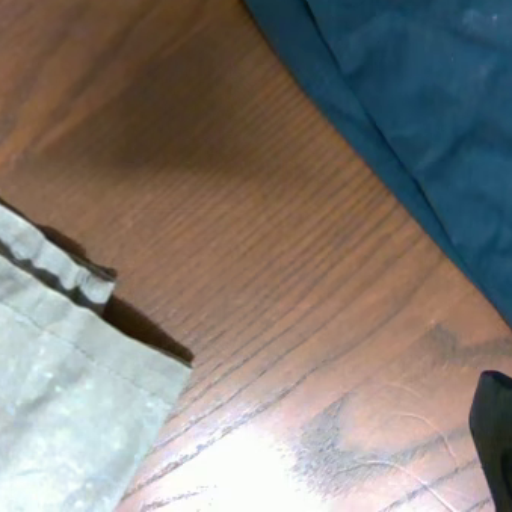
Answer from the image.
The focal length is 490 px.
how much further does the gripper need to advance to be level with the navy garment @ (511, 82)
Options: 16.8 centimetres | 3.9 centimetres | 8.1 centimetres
16.8 centimetres
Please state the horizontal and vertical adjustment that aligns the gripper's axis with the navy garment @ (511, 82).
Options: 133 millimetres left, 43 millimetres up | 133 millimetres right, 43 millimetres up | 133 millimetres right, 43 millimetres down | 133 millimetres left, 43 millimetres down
133 millimetres right, 43 millimetres up
